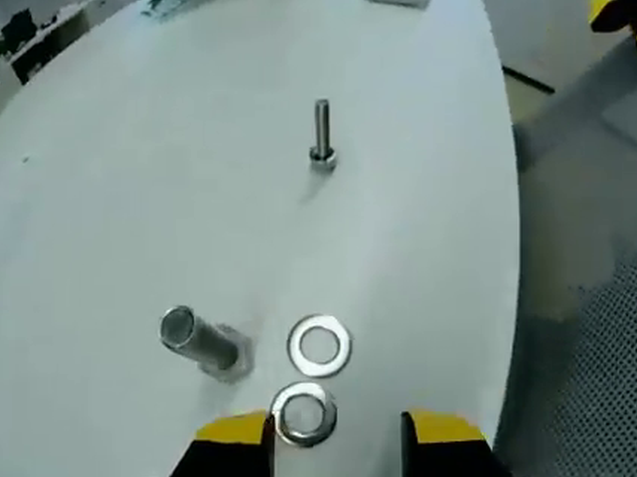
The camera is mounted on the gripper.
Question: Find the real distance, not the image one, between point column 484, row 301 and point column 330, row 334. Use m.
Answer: Best guess: 0.103 m.

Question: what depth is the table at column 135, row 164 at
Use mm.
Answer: Depth: 263 mm.

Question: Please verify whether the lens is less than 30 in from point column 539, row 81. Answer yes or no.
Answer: No.

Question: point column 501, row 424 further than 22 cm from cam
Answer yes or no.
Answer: No.

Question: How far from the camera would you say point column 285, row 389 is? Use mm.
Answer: 161 mm.

